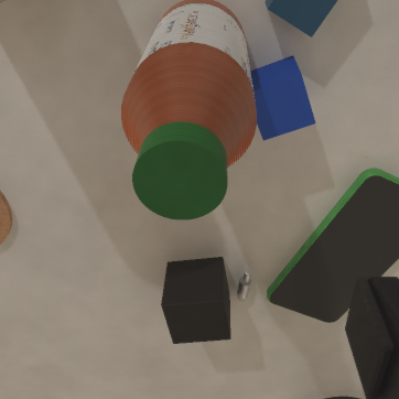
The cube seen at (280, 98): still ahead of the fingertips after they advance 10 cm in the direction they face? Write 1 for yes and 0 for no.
1
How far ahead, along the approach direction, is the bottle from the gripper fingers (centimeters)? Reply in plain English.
The gripper's remaining advance to be level with the bottle is 7.2 cm.
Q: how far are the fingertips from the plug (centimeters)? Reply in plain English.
Distance from the claw tips to the plug is estimated at 27.4 cm.
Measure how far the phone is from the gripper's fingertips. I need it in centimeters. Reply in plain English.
From the fingertips, the distance to the phone comes to 26.8 cm.
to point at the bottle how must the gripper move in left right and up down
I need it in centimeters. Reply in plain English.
To aim the arm at the bottle, jog it 0.1 cm right and 1.3 cm up.
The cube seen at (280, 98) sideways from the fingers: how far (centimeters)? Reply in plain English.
I need to move sideways to line up with the cube seen at (280, 98), and the move is 4.6 cm right.
